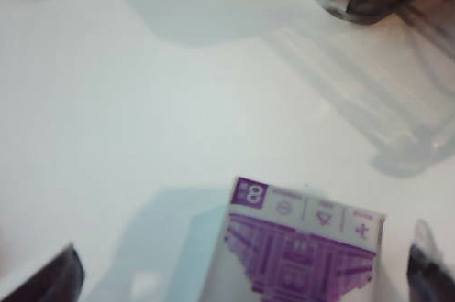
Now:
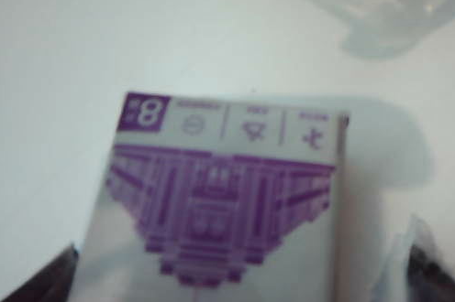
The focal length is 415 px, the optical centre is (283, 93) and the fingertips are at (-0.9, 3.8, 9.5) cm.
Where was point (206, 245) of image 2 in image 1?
[291, 293]
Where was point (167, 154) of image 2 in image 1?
[266, 225]
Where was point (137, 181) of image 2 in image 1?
[246, 241]
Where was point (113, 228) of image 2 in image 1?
[229, 271]
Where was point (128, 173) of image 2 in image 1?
[240, 234]
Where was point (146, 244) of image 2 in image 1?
[252, 286]
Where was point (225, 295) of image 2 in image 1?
out of view
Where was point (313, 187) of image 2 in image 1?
[361, 264]
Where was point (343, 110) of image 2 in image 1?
[382, 214]
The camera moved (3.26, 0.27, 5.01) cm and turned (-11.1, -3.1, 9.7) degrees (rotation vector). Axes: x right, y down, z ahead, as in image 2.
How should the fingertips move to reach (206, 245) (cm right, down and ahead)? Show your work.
In image 1: (291, 293)
Lens distortion: small
With the camera's turn undone = (291, 293) rotated by (11.1, 3.1, -9.7) degrees = (337, 197)
Parallax in x = 337 - 206 = 131 px
Pixels from centre = 337 - 283 = 54 px
Depth = (focal length × move right - pixels from centre × move ahead) / parallax = (415 × 3.26 - 54 × 5.01) / 131 = (1352.9 - 270.54) / 131 = 1082.36 / 131 = 8.3 cm
Right of the camera = (x - centre x) × depth / focal length = (206 - 283) × 8.3 / 415 = -1.5 cm
Down from the camera = (y - centre y) × depth / focal length = (245 - 93) × 8.3 / 415 = 3.0 cm
From the fingertips = (right, down, depth) - fingertips = (-1.5, 3.0, 8.3) - (-0.9, 3.8, 9.5) = (-0.6, -0.8, -1.2) cm
Between the fingers? maybe
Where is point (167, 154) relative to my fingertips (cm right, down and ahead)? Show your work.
In image 1: (266, 225)
Lens distortion: small
With the camera's turn undone = (266, 225) rotated by (11.1, 3.1, -9.7) degrees = (304, 140)
Parallax in x = 304 - 167 = 137 px
Pixels from centre = 304 - 283 = 21 px
Depth = (focal length × move right - pixels from centre × move ahead) / parallax = (415 × 3.26 - 21 × 5.01) / 137 = (1352.9 - 105.21) / 137 = 1247.69 / 137 = 9.1 cm
Right of the camera = (x - centre x) × depth / focal length = (167 - 283) × 9.1 / 415 = -2.5 cm
Down from the camera = (y - centre y) × depth / focal length = (154 - 93) × 9.1 / 415 = 1.3 cm
From the fingertips = (right, down, depth) - fingertips = (-2.5, 1.3, 9.1) - (-0.9, 3.8, 9.5) = (-1.6, -2.5, -0.4) cm
Between the fingers? no
